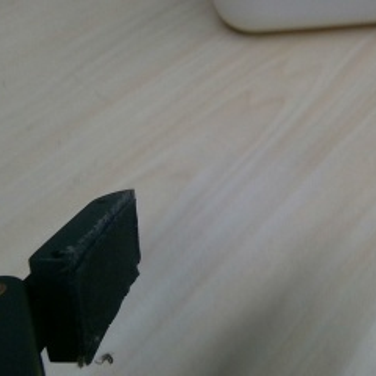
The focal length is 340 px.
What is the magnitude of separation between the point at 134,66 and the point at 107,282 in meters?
0.210

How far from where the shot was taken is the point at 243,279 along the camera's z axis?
0.550ft

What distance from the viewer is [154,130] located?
0.225 metres

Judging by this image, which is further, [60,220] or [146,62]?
[146,62]

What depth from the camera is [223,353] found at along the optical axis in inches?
6.04

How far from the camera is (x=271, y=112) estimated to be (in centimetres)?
21.7

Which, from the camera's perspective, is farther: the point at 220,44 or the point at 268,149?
the point at 220,44

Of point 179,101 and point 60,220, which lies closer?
point 60,220

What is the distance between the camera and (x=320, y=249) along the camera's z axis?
0.550 feet

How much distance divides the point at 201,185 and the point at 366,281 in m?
0.101

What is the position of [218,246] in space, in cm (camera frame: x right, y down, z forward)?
(1.6, 3.1, 17.9)

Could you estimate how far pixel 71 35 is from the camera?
0.289 m

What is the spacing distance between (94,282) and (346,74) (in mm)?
220

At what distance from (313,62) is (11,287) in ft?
0.763

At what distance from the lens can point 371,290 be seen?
0.153 m

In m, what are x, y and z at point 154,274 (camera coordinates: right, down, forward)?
(-0.017, 0.044, 0.177)

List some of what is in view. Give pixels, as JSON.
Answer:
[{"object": "bin", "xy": [359, 13]}]

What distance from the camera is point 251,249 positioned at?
17.4cm
